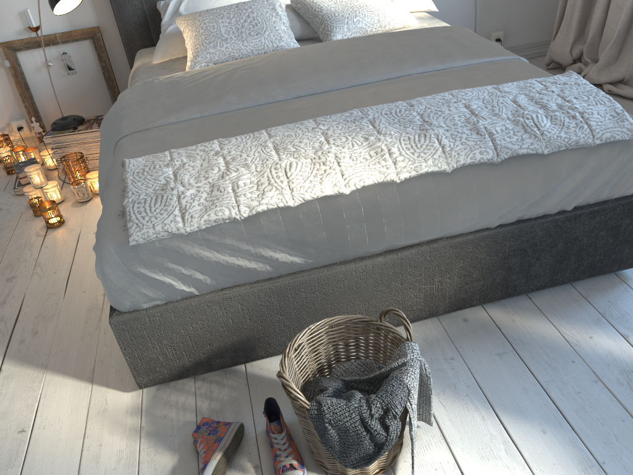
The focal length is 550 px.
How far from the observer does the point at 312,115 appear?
180 centimetres

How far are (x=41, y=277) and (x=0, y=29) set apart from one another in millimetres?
1590

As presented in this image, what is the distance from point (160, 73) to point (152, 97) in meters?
0.43

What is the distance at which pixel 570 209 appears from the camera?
1620 millimetres

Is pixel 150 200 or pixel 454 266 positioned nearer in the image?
pixel 150 200

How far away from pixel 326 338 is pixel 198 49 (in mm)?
1572

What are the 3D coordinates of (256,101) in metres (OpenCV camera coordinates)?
(-0.22, -0.53, 1.98)

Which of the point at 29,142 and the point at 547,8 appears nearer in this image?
the point at 29,142

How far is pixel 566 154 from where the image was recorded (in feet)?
4.97

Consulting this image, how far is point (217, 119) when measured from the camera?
1917mm

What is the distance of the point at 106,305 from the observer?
6.60 ft

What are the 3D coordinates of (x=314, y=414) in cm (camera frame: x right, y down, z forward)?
(0, 35, 116)

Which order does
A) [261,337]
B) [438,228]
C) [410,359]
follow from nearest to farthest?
1. [410,359]
2. [438,228]
3. [261,337]

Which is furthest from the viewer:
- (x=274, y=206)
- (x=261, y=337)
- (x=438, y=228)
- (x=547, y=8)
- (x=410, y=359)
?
(x=547, y=8)

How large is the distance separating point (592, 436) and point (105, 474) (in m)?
1.25

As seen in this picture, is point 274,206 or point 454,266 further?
point 454,266

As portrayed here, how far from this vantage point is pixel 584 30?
317 cm

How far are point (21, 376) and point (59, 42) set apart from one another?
204 cm

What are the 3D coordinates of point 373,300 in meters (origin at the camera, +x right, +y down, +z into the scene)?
(0.17, 0.16, 1.62)

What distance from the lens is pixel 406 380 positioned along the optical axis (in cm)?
119

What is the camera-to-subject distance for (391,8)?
2.59 meters

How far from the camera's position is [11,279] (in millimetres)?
2223

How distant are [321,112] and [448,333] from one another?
824mm
